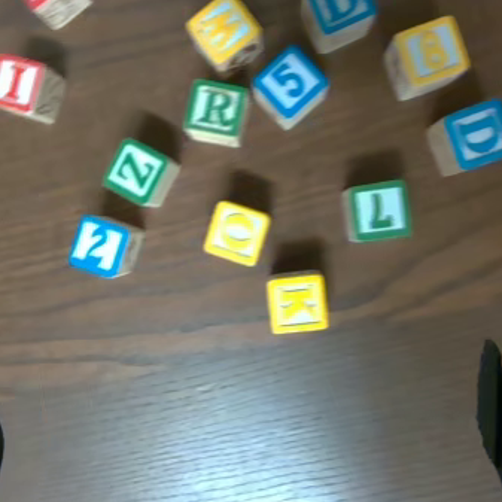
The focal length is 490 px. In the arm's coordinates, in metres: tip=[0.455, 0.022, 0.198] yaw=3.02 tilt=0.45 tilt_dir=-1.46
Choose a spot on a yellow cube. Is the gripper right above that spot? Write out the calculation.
Yellow cube: pixel (297, 289)
Where the gripper would land: (263, 308)
Offset right in the image ≈ 0.019 m
Offset up in the image ≈ 0.014 m
Image right, in the arm's axes = (cos(yaw), sin(yaw)) = (cos(3.02), sin(3.02)) = (-0.993, 0.121)
Image up, in the arm's axes = (-sin(yaw), cos(yaw)) = (-0.121, -0.993)
Move = offset right × image right + offset up × image up = 0.019 × (-0.993, 0.121) + 0.014 × (-0.121, -0.993) = (-0.021, -0.012) m
Goal = tip + move = (0.455, 0.022) + (-0.021, -0.012) = (0.434, 0.010) m
Length of the move = √((-0.021)² + (-0.012)²) = 0.024 m
Lined up (within 0.02 m)? 0.024 ≥ 0.02, so no
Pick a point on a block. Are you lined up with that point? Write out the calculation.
Block: pixel (291, 85)
Where the gripper would land: (263, 308)
Offset right in the image ≈ 0.015 m
Offset up in the image ≈ 0.126 m
Image right, in the arm's axes = (cos(yaw), sin(yaw)) = (cos(3.02), sin(3.02)) = (-0.993, 0.121)
Image up, in the arm's axes = (-sin(yaw), cos(yaw)) = (-0.121, -0.993)
Move = offset right × image right + offset up × image up = 0.015 × (-0.993, 0.121) + 0.126 × (-0.121, -0.993) = (-0.030, -0.123) m
Goal = tip + move = (0.455, 0.022) + (-0.030, -0.123) = (0.425, -0.101) m
Length of the move = √((-0.030)² + (-0.123)²) = 0.127 m
Lined up (within 0.02 m)? 0.127 ≥ 0.02, so no
